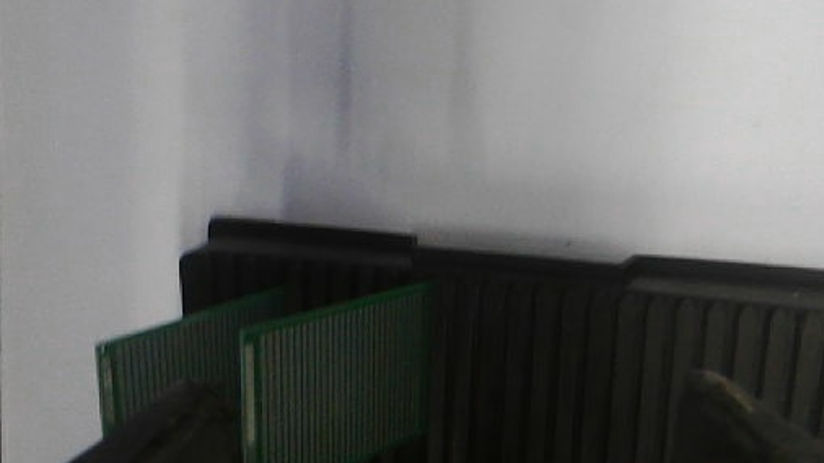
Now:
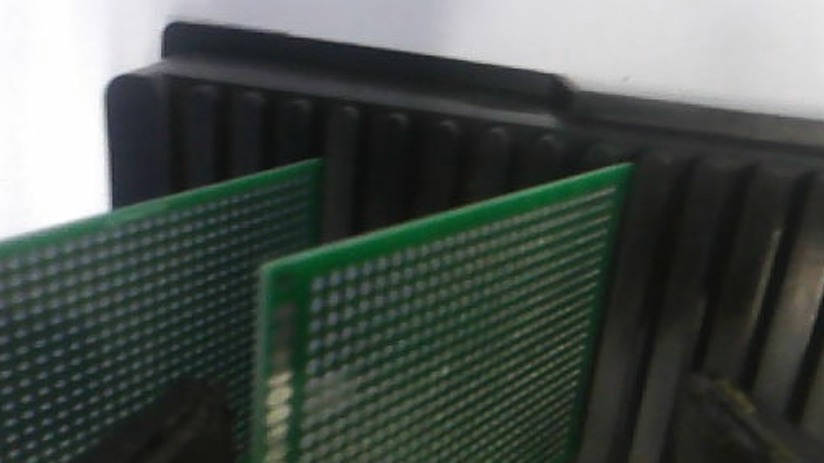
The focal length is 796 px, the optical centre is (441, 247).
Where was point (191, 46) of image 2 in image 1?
[222, 232]
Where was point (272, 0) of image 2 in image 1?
[264, 205]
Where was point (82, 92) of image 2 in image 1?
[167, 264]
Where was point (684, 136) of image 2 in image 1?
[463, 266]
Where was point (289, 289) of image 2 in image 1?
[253, 341]
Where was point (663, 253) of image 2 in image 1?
[453, 324]
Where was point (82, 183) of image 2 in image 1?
[163, 310]
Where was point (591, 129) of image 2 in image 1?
[415, 266]
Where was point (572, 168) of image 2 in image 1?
[405, 286]
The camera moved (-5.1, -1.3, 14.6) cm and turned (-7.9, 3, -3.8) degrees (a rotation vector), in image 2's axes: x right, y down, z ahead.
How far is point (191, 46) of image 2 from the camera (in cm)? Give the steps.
Same point in image 1: (222, 232)
Lens distortion: small
Corrected for the turn = (222, 232) rotated by (7.9, -3, 3.8) degrees = (178, 104)
Shift in y = 104 - 46 = 58 px
Pixels from centre = 104 - 247 = -143 px
Depth = (focal length * move down - pixels from centre * move ahead) / shift = (796 * (-1.3) - (-143) * 14.6) / 58 = (-1034.8 - (-2087.8)) / 58 = 1053 / 58 = 18.2 cm
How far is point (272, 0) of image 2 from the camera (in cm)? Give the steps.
Same point in image 1: (264, 205)
Lens distortion: small
Corrected for the turn = (264, 205) rotated by (7.9, -3, 3.8) degrees = (223, 79)
Shift in y = 79 - 0 = 79 px
Pixels from centre = 79 - 247 = -168 px
Depth = (focal length * move down - pixels from centre * move ahead) / shift = (796 * (-1.3) - (-168) * 14.6) / 79 = (-1034.8 - (-2452.8)) / 79 = 1418 / 79 = 17.9 cm
